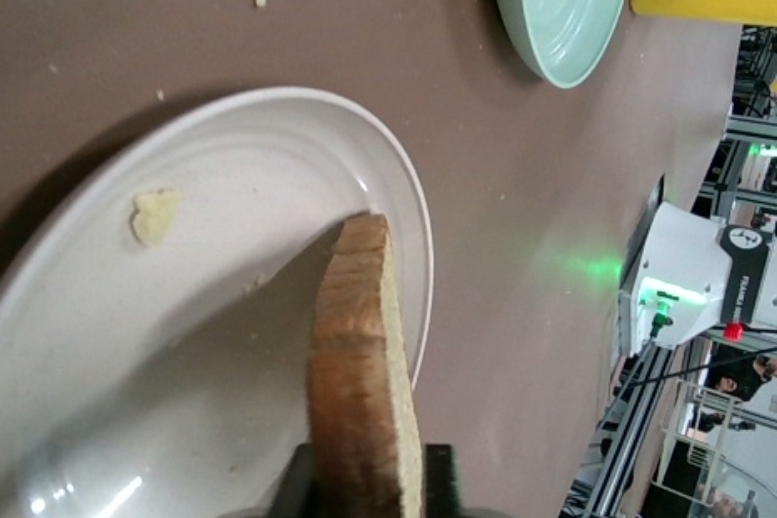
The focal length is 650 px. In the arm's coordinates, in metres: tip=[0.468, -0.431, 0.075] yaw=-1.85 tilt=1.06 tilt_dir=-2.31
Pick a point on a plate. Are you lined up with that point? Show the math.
Plate: pixel (129, 382)
Going straight down, the gripper lands at: (188, 387)
Gap right in the image ≈ -0.018 m
Gap up in the image ≈ 0.015 m
Image right, in the arm's axes = (cos(yaw), sin(yaw)) = (cos(-1.85), sin(-1.85)) = (-0.276, -0.961)
Image up, in the arm's axes = (-sin(yaw), cos(yaw)) = (0.961, -0.276)
Move = gap right × image right + gap up × image up = -0.018 × (-0.276, -0.961) + 0.015 × (0.961, -0.276) = (0.019, 0.013) m
New position = tip + move = (0.468, -0.431) + (0.019, 0.013) = (0.487, -0.418) m
Length of the move = √(0.019² + 0.013²) = 0.023 m
Lined up (within 0.02 m)? 0.023 ≥ 0.02, so no
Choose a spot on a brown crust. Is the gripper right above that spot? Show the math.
Brown crust: pixel (369, 382)
Going straight down, the gripper lands at: (188, 387)
Gap right in the image ≈ -0.006 m, after correcting for the viewing angle (in raw pixels, the point is right of the landing spot)
Gap up in the image ≈ 0.039 m
Image right, in the arm's axes = (cos(yaw), sin(yaw)) = (cos(-1.85), sin(-1.85)) = (-0.276, -0.961)
Image up, in the arm's axes = (-sin(yaw), cos(yaw)) = (0.961, -0.276)
Move = gap right × image right + gap up × image up = -0.006 × (-0.276, -0.961) + 0.039 × (0.961, -0.276) = (0.039, -0.005) m
New position = tip + move = (0.468, -0.431) + (0.039, -0.005) = (0.507, -0.436) m
Length of the move = √(0.039² + (-0.005)²) = 0.039 m
Lined up (within 0.02 m)? 0.039 ≥ 0.02, so no
